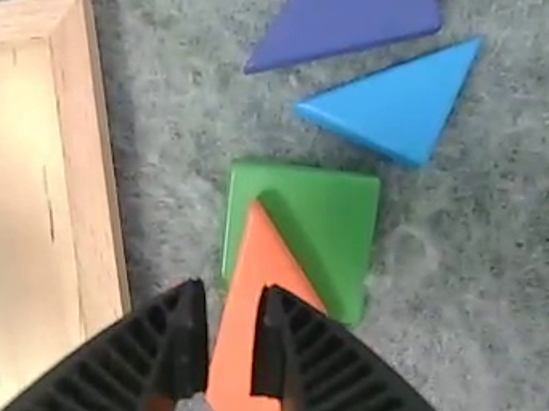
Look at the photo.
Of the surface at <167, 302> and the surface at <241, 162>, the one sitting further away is the surface at <241, 162>.
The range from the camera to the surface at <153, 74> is 0.182 m.
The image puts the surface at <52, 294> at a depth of 0.180 m.
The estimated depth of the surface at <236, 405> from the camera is 0.172 m.
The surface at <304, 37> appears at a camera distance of 0.174 m.
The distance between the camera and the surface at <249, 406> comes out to 0.172 m.
